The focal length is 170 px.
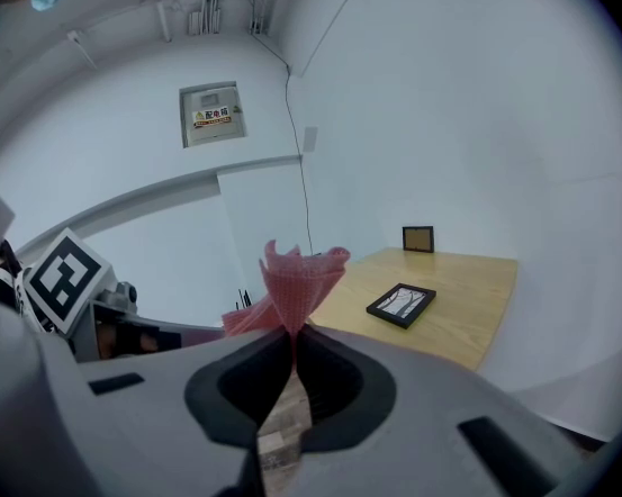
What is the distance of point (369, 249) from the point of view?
1008mm

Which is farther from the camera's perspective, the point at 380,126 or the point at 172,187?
the point at 172,187

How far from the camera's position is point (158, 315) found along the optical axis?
3.098 feet

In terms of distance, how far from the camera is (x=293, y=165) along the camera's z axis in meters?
1.230

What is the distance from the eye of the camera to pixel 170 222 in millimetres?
956

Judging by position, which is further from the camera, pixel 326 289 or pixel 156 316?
pixel 156 316

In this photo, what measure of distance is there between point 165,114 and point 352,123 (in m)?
1.305

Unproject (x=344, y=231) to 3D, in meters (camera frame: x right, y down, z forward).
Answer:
(0.236, -0.121, 1.173)

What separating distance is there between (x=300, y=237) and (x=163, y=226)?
102.8cm

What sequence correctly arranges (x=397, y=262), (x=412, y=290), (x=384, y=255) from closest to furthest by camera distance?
(x=412, y=290) → (x=397, y=262) → (x=384, y=255)

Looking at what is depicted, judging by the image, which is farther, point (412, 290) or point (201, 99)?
point (201, 99)

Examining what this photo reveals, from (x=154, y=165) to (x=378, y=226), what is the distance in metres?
1.471

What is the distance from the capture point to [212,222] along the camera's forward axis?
1.085m

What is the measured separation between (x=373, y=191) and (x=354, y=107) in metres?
0.481

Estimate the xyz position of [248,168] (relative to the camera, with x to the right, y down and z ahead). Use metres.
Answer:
(-0.445, -0.581, 1.091)

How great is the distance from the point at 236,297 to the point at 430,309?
1.222 metres

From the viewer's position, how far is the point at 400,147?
64.0 centimetres

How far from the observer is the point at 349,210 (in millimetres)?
1077

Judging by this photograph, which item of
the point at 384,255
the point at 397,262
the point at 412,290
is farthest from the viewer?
the point at 384,255

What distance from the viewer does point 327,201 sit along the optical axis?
1251mm

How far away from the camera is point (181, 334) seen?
9.8 centimetres

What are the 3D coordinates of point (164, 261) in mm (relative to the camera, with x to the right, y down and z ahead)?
(-1038, 102, 957)

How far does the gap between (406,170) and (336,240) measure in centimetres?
72.1
